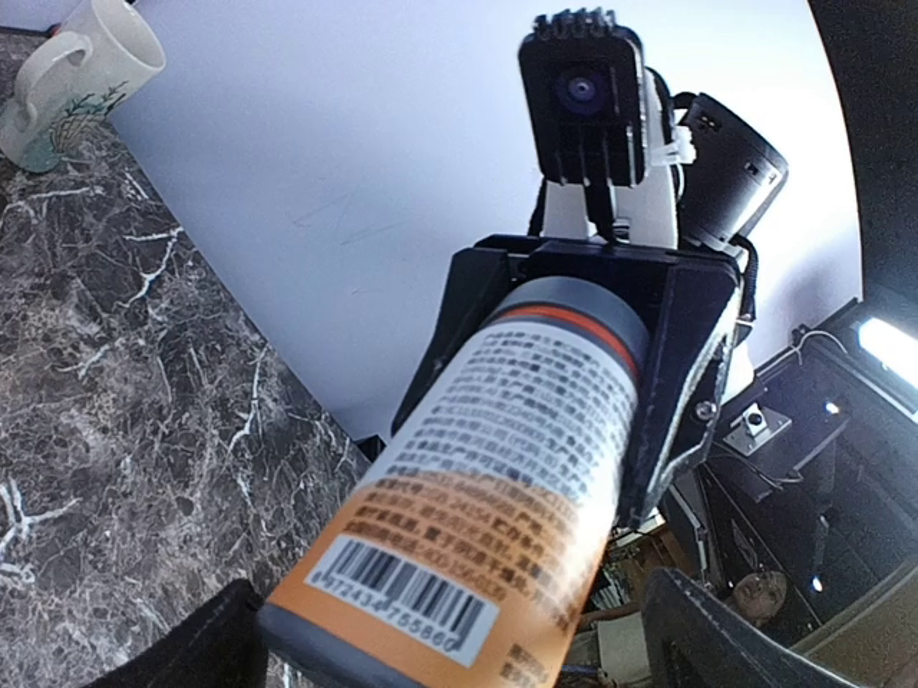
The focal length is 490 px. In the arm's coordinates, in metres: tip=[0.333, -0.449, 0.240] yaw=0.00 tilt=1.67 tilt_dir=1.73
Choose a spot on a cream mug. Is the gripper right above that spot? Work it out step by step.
Cream mug: at (103, 53)
Going straight down, the gripper lands at: (458, 606)
Gap right in the image ≈ -0.311 m
Gap up in the image ≈ 0.202 m
Image right, in the arm's axes = (cos(yaw), sin(yaw)) = (cos(0.00), sin(0.00)) = (1.000, 0.000)
Image up, in the arm's axes = (-sin(yaw), cos(yaw)) = (0.000, 1.000)
Move = gap right × image right + gap up × image up = -0.311 × (1.000, 0.000) + 0.202 × (0.000, 1.000) = (-0.311, 0.202) m
New position = tip + move = (0.333, -0.449) + (-0.311, 0.202) = (0.022, -0.247) m
Distance to move = √((-0.311)² + 0.202²) = 0.371 m
Lined up (within 0.02 m)? 0.371 ≥ 0.02, so no
